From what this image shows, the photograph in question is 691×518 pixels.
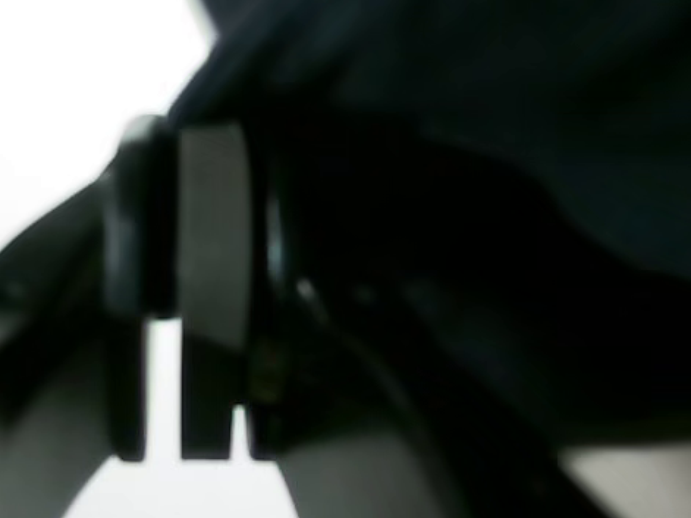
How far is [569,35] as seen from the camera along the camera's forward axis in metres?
0.142

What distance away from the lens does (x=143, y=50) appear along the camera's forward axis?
0.717 feet

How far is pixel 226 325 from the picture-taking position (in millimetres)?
92

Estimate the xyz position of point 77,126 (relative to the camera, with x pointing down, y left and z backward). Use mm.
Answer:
(-42, 85, -241)

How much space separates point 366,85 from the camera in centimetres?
15.9

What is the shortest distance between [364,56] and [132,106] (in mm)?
92

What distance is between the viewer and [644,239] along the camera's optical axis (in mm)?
141

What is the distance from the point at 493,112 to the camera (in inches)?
5.88

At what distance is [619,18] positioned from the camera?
5.45 inches

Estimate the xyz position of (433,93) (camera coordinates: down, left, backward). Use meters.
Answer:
(-0.031, -0.015, -0.154)

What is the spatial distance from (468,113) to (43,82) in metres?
0.159

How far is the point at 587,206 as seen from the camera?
0.474ft

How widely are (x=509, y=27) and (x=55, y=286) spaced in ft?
0.321

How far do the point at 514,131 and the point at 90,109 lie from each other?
141 mm

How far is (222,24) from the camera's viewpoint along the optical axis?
197 millimetres

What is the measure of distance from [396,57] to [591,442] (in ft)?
0.254

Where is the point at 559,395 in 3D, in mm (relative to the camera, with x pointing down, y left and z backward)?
(23, -35, -146)
